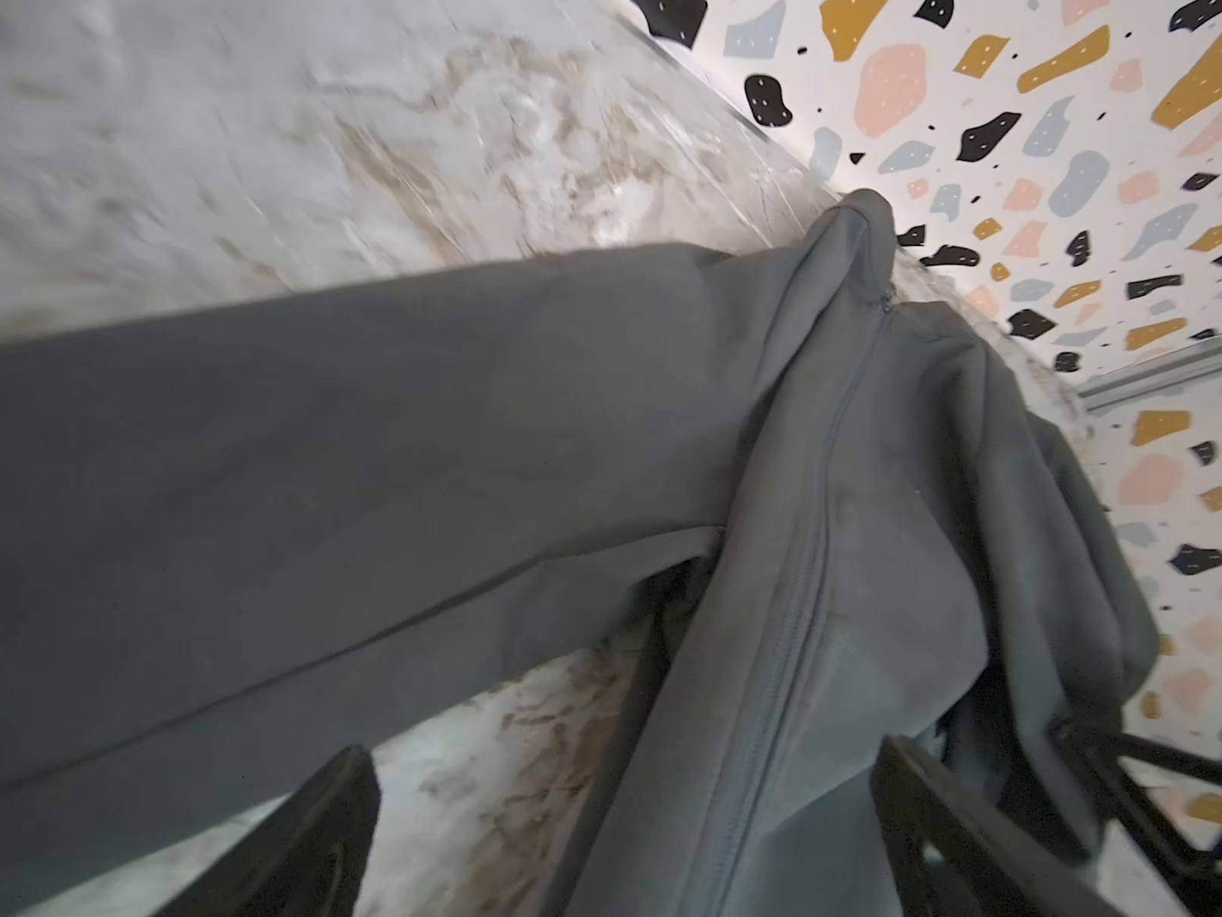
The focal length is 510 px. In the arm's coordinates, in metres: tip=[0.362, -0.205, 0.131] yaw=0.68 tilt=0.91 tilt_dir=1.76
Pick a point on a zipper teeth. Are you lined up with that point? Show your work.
Zipper teeth: at (798, 616)
Going straight down, the gripper lands at: (449, 719)
Gap right in the picture ≈ 0.107 m
Gap up in the picture ≈ 0.033 m
Picture right, in the arm's axes = (cos(yaw), sin(yaw)) = (cos(0.68), sin(0.68)) = (0.778, 0.629)
Picture up, in the arm's axes = (-sin(yaw), cos(yaw)) = (-0.629, 0.778)
Move = gap right * picture right + gap up * picture up = 0.107 * (0.778, 0.629) + 0.033 * (-0.629, 0.778) = (0.062, 0.093) m
New position = tip + move = (0.362, -0.205) + (0.062, 0.093) = (0.424, -0.112) m
Distance to move = sqrt(0.062^2 + 0.093^2) = 0.112 m
Lined up (within 0.02 m)? 0.112 >= 0.02, so no
